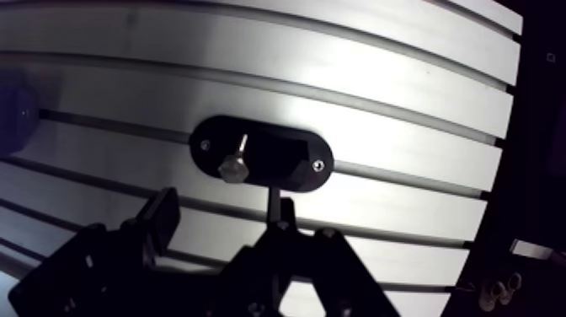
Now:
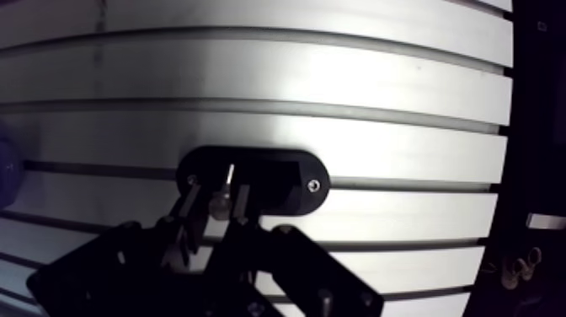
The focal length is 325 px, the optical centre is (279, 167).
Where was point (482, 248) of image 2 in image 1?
[466, 251]
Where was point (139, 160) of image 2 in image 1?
[156, 121]
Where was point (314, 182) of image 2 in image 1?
[319, 163]
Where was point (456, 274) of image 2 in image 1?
[439, 273]
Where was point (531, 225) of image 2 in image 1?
[514, 251]
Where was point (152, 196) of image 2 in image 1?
[163, 157]
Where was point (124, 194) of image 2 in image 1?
[136, 152]
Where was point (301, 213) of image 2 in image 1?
[303, 190]
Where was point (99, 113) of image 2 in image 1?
[124, 72]
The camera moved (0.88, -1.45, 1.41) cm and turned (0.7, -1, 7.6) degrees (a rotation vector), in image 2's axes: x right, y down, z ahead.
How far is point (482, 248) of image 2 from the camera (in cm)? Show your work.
Same point in image 1: (466, 251)
Lens distortion: too large to triangulate
Depth ≈ 24.4 cm
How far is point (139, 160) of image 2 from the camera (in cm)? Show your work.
Same point in image 1: (156, 121)
Lens distortion: too large to triangulate
Depth ≈ 21.8 cm
